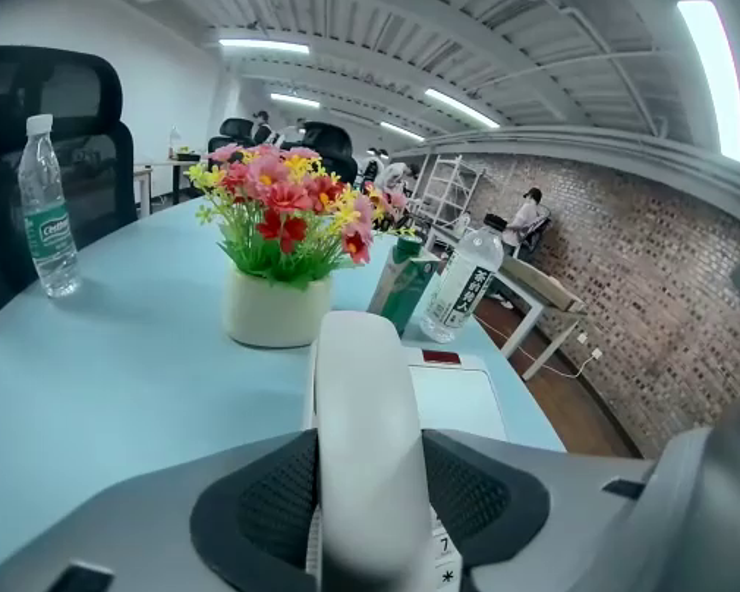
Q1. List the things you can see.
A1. telephone, potted flowers, two plastic bottles, green carton, table, office chairs, people, shelf, ceiling lights

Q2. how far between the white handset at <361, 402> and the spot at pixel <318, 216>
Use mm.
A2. around 119 millimetres

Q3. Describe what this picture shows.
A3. A gripper is positioned over a white telephone on a light blue table, with a pot of colorful flowers, bottles and a green carton nearby, in an office with a brick wall and people in the background.

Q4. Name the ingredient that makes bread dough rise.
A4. yeast

